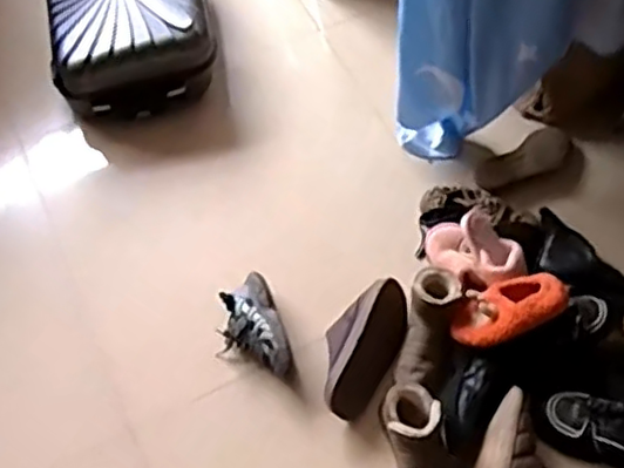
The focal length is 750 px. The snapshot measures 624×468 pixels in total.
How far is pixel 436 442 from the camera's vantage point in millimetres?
1367

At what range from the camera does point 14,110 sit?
2.297 metres

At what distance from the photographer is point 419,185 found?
196.6 centimetres

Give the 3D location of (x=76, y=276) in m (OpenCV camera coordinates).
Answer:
(-0.530, 0.097, 1.748)

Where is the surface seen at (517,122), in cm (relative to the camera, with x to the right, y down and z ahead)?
(49.1, -26.5, 177.8)

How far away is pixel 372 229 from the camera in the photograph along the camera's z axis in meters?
1.948

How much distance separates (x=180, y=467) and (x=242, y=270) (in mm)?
491

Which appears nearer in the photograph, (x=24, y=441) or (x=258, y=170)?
(x=24, y=441)

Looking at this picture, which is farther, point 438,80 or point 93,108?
point 93,108

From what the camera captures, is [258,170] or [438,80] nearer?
[438,80]

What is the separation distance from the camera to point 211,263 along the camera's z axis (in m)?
1.760

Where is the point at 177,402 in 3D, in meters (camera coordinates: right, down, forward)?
(-0.269, 0.341, 1.526)

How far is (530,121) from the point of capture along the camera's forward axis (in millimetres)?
1803

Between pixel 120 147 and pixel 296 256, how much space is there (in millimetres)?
494

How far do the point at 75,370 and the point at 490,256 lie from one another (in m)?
0.900

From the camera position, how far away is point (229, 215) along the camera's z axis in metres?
1.799

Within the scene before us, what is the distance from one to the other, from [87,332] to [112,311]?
0.069 metres

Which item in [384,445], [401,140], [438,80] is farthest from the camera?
[401,140]

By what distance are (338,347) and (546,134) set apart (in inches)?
27.62

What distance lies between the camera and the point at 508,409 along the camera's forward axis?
1349 millimetres

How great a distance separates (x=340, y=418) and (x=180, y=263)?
55.3 centimetres

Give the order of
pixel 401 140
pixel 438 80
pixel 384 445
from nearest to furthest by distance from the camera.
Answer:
pixel 384 445 < pixel 438 80 < pixel 401 140

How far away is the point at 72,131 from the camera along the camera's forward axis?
191.9cm
